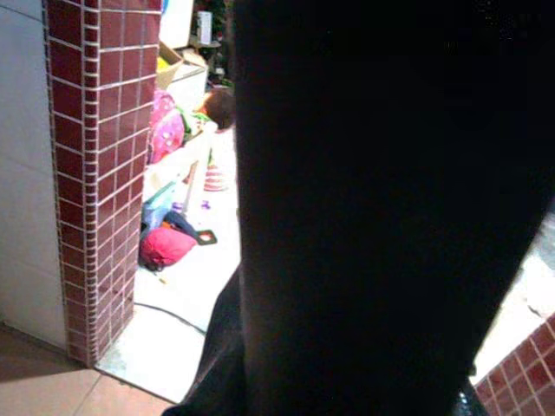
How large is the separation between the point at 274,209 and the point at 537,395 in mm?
891

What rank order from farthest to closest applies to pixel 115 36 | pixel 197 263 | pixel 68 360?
pixel 197 263, pixel 68 360, pixel 115 36

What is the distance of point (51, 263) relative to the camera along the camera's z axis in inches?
27.31

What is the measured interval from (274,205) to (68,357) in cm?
100.6

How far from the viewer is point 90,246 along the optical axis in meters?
0.63

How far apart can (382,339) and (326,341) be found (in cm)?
1.1

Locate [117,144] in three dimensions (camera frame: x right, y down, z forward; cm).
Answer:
(-27.2, -9.8, 58.6)

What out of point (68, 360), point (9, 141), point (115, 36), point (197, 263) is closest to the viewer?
point (115, 36)

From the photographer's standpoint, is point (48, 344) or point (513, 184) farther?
point (48, 344)

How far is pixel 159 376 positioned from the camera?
86.2cm

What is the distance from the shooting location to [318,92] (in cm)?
5.1

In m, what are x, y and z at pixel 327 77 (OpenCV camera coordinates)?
(0.007, -0.018, 0.051)

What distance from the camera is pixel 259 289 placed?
67mm

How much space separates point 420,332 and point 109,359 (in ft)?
3.23

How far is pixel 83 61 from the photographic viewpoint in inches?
18.11

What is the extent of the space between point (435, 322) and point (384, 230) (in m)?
0.02

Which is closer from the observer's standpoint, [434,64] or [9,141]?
[434,64]

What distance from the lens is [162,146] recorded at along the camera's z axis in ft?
2.87

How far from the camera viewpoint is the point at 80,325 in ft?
2.50

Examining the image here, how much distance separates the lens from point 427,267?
57 mm

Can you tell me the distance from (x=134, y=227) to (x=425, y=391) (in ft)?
2.59

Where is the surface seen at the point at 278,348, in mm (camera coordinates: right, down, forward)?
(0, 30, 71)

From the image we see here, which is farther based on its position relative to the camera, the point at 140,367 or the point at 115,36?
the point at 140,367
